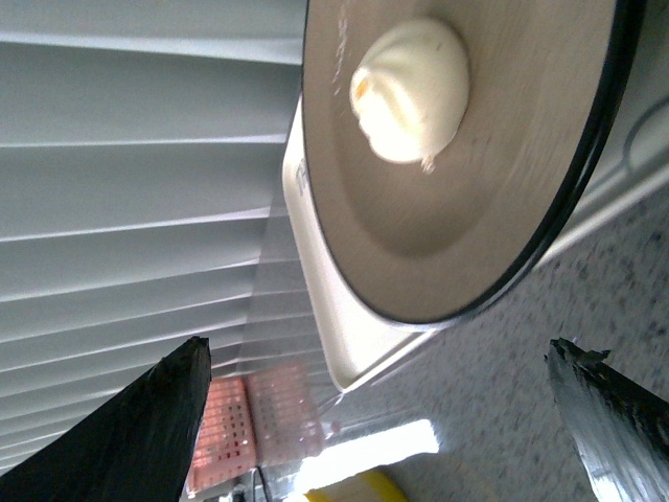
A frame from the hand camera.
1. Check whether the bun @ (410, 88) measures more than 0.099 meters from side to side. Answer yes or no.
no
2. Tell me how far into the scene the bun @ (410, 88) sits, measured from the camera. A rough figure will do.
around 0.16 meters
